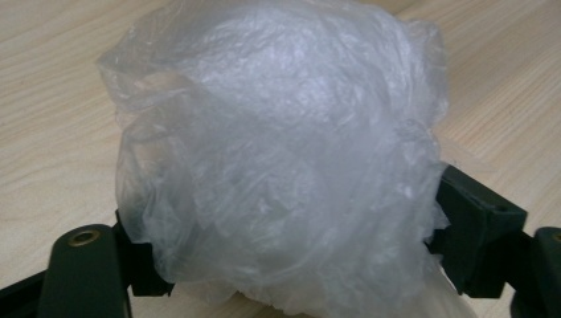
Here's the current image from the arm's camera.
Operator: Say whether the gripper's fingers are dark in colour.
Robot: Yes, they are dark.
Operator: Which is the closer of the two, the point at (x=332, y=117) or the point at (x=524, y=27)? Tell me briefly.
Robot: It's the point at (x=332, y=117).
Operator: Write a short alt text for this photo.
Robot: A crumpled clear plastic bag between the dark jaws of a gripper, above a light wood-grain surface.
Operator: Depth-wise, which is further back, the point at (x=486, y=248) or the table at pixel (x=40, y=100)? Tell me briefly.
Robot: The table at pixel (x=40, y=100) lies farther out.
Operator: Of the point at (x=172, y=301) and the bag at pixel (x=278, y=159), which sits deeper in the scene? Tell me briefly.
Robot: Looks like the point at (x=172, y=301).
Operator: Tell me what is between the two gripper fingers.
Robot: A crumpled, see-through plastic bag is between the two gripper fingers.
